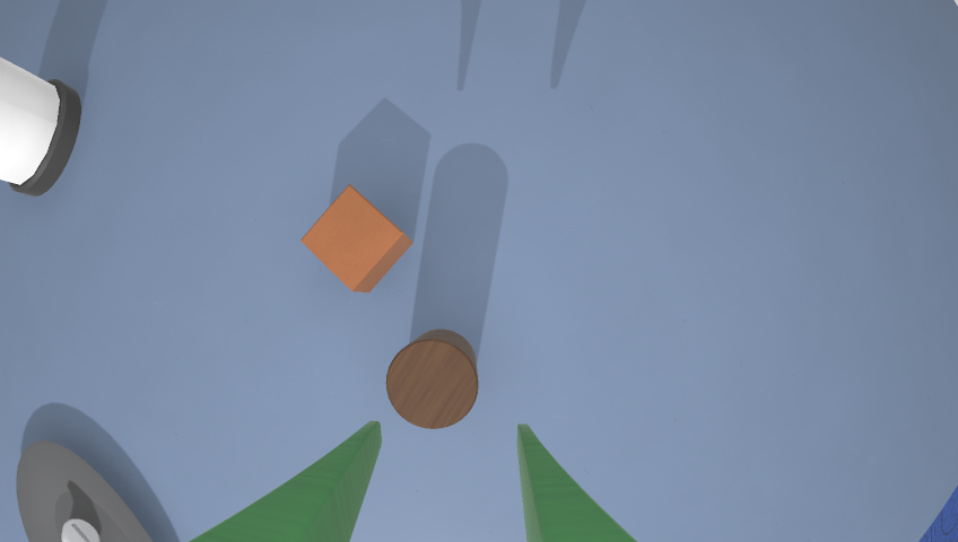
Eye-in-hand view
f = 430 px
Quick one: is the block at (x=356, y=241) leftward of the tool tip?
Yep
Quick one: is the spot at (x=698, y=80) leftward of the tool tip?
Nope
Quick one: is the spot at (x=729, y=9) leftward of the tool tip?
Nope
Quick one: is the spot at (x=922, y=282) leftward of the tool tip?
Nope
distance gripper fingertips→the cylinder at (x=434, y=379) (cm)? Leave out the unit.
3.4
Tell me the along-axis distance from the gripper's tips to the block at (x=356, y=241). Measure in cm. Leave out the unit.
6.3
